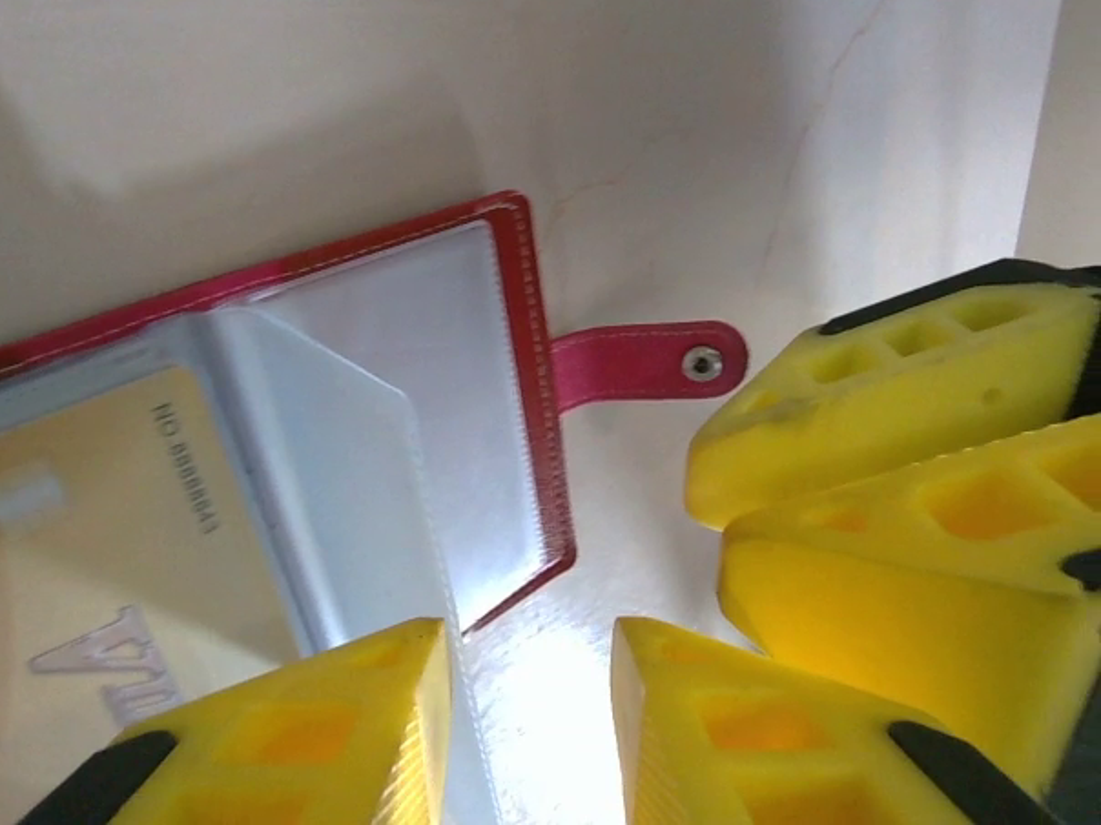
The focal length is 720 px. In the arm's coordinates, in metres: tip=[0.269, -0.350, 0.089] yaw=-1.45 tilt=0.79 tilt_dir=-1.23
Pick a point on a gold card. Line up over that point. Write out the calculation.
Gold card: at (81, 552)
Going straight down, the gripper lands at: (312, 512)
Error right in the picture ≈ -0.037 m
Error up in the picture ≈ 0.008 m (measured in the arm's xy plane; from this camera angle, the point appears below the landing spot)
Picture right, in the arm's axes = (cos(yaw), sin(yaw)) = (cos(-1.45), sin(-1.45)) = (0.121, -0.993)
Picture up, in the arm's axes = (-sin(yaw), cos(yaw)) = (0.993, 0.121)
Move = error right * picture right + error up * picture up = -0.037 * (0.121, -0.993) + 0.008 * (0.993, 0.121) = (0.003, 0.038) m
New position = tip + move = (0.269, -0.350) + (0.003, 0.038) = (0.272, -0.312) m
Distance to move = sqrt(0.003^2 + 0.038^2) = 0.038 m
Already lined up (within 0.02 m)? 0.038 >= 0.02, so no
